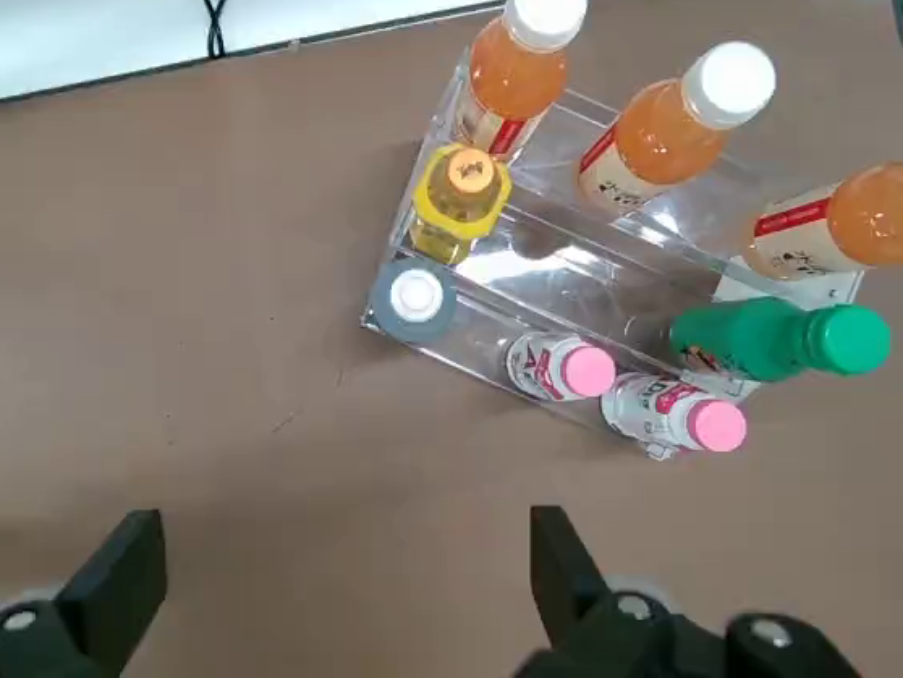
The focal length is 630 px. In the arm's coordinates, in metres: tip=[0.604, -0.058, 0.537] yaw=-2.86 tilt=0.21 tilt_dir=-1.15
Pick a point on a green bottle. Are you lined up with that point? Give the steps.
Green bottle: at (761, 339)
Going straight down, the gripper lands at: (396, 387)
Gap right in the image ≈ 0.272 m
Gap up in the image ≈ 0.045 m
Image right, in the arm's axes = (cos(yaw), sin(yaw)) = (cos(-2.86), sin(-2.86)) = (-0.961, -0.278)
Image up, in the arm's axes = (-sin(yaw), cos(yaw)) = (0.278, -0.961)
Move = gap right * image right + gap up * image up = 0.272 * (-0.961, -0.278) + 0.045 * (0.278, -0.961) = (-0.249, -0.119) m
Target = tip + move = (0.604, -0.058) + (-0.249, -0.119) = (0.355, -0.177) m
Distance to move = sqrt((-0.249)^2 + (-0.119)^2) = 0.276 m
Lined up (within 0.02 m)? 0.276 >= 0.02, so no
